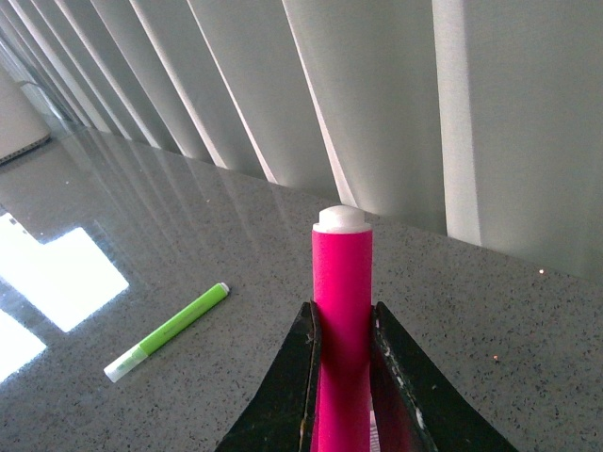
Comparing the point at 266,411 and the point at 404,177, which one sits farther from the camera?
the point at 404,177

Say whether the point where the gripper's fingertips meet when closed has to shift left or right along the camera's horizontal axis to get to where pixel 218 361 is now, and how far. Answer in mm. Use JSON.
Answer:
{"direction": "left", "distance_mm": 81}

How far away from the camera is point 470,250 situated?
1.126 ft

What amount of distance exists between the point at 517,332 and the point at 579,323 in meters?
0.040

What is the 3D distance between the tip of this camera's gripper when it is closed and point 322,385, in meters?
0.018

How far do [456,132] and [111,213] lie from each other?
1.861 ft

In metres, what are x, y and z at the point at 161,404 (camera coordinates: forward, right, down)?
(0.309, -0.117, 0.145)

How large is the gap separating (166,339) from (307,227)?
19.3 cm

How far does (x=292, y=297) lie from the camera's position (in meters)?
0.361

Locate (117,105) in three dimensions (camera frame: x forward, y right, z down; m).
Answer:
(0.846, -0.419, -0.283)

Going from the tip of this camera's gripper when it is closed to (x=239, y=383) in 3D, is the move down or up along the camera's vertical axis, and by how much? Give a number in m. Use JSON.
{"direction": "down", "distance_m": 0.102}

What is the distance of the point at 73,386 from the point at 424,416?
1.292ft

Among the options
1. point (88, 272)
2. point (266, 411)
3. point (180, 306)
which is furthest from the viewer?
point (88, 272)

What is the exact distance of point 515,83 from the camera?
0.244 metres

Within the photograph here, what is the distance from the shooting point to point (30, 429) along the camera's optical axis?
0.329 metres

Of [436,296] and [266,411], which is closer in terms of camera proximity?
[266,411]

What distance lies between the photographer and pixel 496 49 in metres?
0.231

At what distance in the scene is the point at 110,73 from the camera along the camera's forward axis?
71.7 cm

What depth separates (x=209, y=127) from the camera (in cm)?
58.2

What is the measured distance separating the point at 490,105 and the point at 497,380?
184 millimetres

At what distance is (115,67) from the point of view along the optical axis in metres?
0.701

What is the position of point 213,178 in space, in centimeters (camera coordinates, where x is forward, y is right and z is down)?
(61.9, -14.6, -8.6)

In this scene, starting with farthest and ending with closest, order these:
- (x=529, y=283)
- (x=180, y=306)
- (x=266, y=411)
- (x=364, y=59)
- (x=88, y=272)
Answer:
(x=88, y=272) → (x=180, y=306) → (x=364, y=59) → (x=529, y=283) → (x=266, y=411)

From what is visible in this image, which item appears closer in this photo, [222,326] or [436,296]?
[436,296]

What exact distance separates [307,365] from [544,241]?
32.9 cm

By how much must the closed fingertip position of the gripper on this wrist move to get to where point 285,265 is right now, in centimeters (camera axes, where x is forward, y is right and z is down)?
(30.0, -2.6, 1.4)

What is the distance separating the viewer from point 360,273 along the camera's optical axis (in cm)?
9.1
